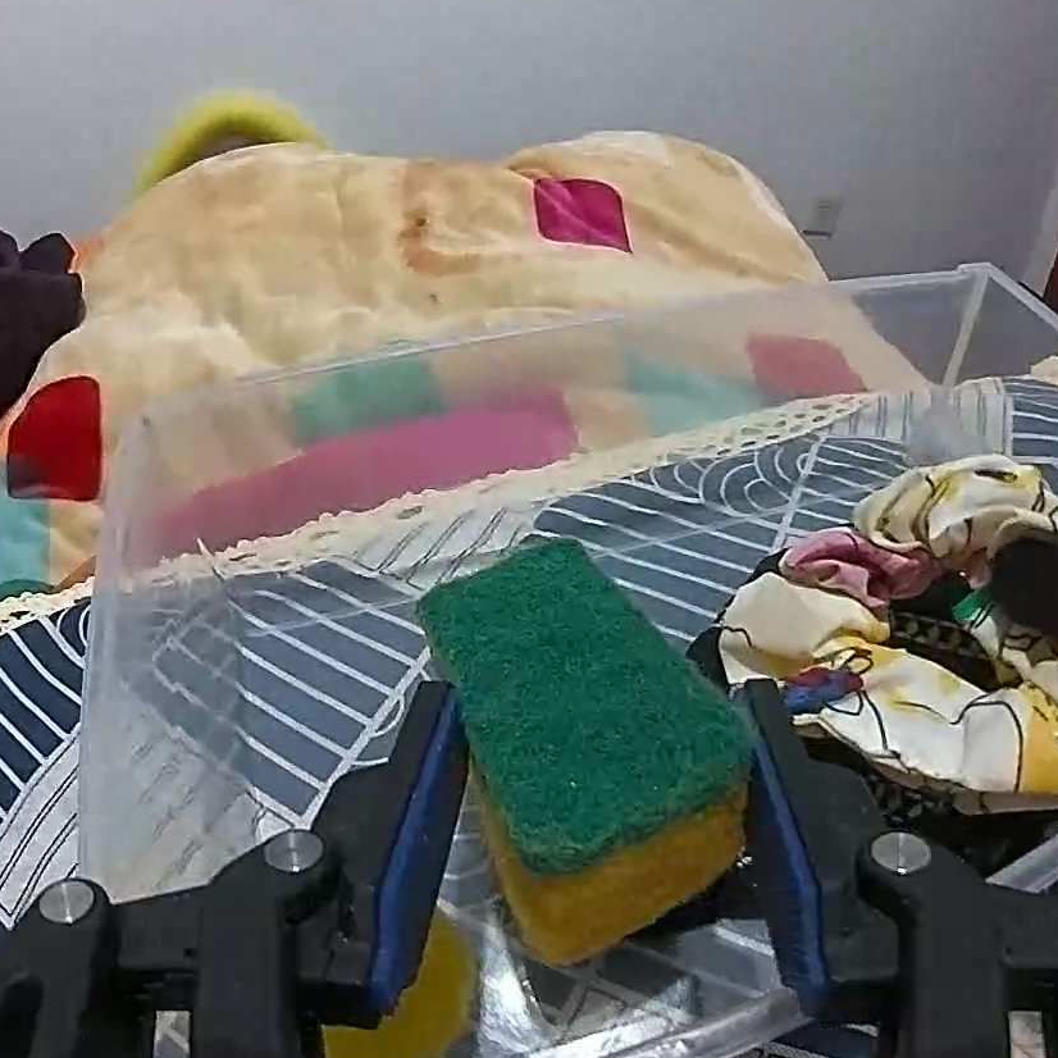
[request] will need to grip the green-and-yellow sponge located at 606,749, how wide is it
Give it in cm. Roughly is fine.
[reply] 4
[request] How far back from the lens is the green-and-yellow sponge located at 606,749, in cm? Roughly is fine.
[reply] 10
